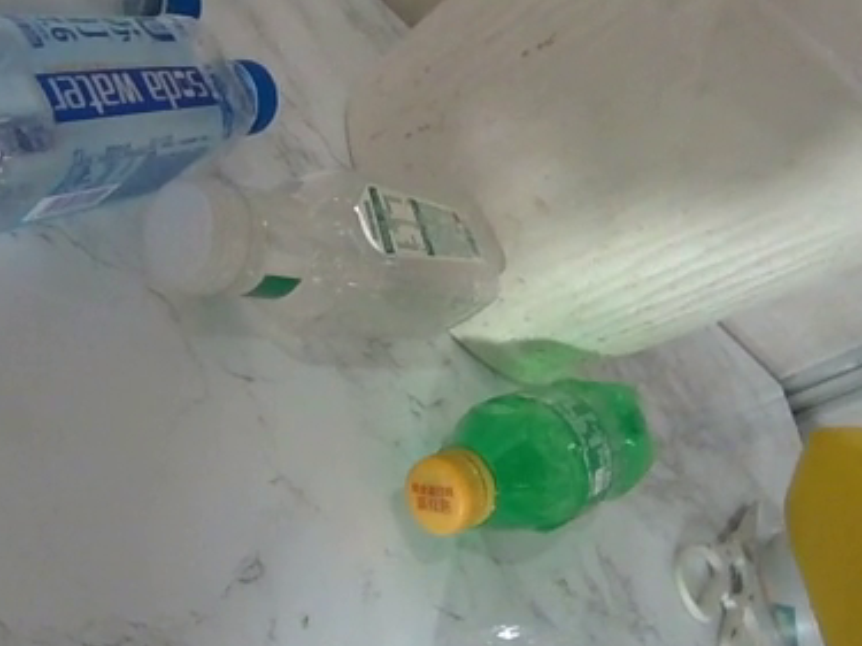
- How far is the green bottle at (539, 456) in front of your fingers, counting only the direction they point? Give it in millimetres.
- 197 millimetres.
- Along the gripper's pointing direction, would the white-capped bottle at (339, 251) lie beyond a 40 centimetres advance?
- No.
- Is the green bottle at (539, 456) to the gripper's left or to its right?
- Right.
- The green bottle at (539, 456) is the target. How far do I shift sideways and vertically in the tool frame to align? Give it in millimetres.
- Right by 81 millimetres and down by 201 millimetres.
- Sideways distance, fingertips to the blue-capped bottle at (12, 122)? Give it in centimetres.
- Left by 9.0 centimetres.
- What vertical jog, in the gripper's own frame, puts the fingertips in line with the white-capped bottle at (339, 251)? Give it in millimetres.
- Down by 116 millimetres.
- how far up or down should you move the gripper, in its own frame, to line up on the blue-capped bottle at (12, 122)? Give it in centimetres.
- Down by 3.3 centimetres.
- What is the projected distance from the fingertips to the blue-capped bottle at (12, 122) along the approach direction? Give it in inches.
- 6.0 inches.
